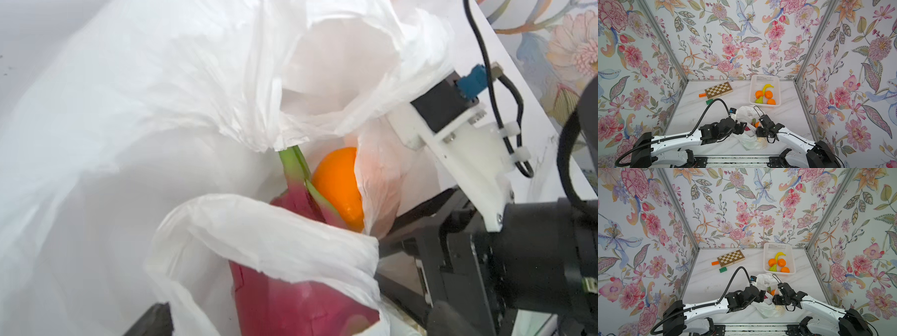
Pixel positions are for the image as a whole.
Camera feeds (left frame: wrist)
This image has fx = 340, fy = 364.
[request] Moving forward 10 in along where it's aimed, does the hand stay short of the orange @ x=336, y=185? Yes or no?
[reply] No
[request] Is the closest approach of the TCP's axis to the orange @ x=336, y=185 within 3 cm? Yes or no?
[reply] No
